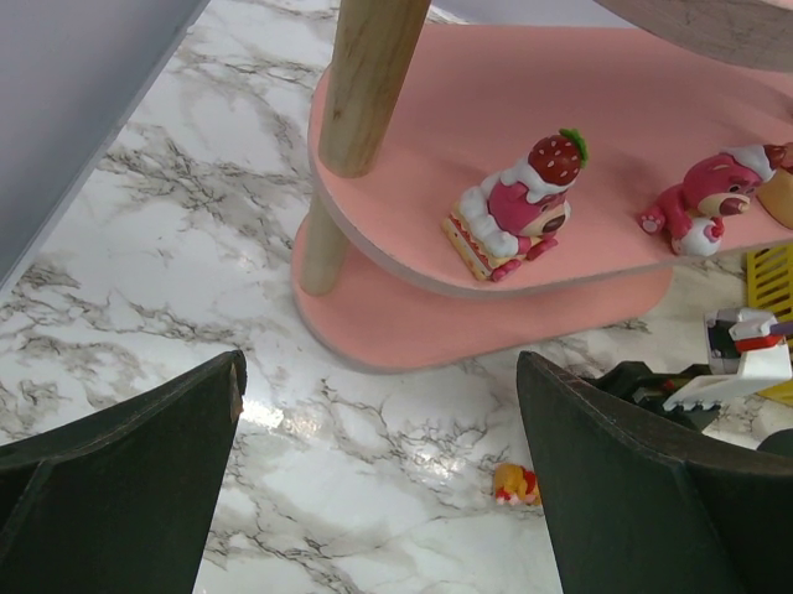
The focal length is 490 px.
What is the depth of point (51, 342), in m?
0.361
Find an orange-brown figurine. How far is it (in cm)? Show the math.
Position in the image: (513, 482)
Edges: (517, 465), (517, 504)
Apparent size = 504 - 465 = 39 px
Real size ≈ 3.0 cm
Distance = focal length * real size / apparent size = 490 * 3.0 / 39 = 37.7 cm
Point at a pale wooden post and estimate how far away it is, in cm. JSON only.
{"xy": [378, 31], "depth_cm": 16.7}
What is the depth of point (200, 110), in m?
0.461
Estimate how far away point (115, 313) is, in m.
0.379
